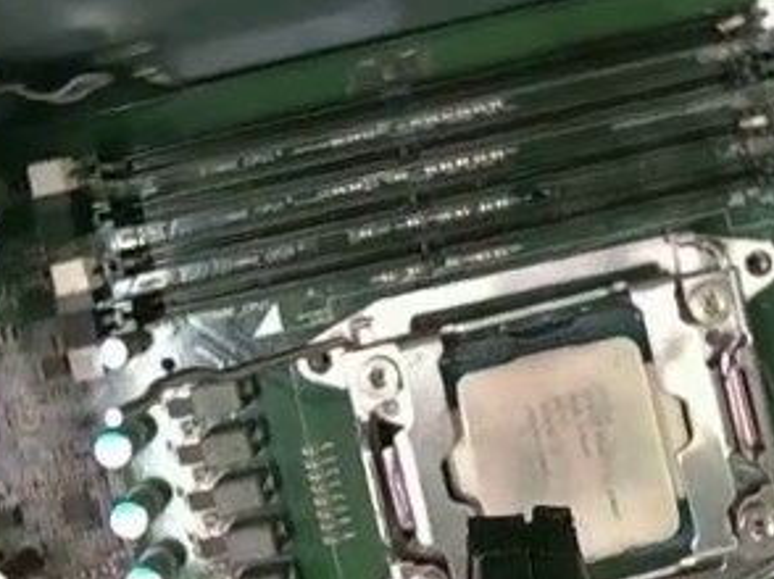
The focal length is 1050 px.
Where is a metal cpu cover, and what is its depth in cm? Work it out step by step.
Pixel: (588, 380)
Edge pixels: (372, 487), (765, 400)
Size in the image = √((765 − 372)² + (487 − 400)²) = 403 px
True size ≈ 8.2 cm
Depth = focal length × true size ÷ size in the image = 1050 × 8.2 ÷ 403 = 21.4 cm
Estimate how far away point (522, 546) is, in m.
0.141
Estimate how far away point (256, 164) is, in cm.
22.0
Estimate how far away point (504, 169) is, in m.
0.218
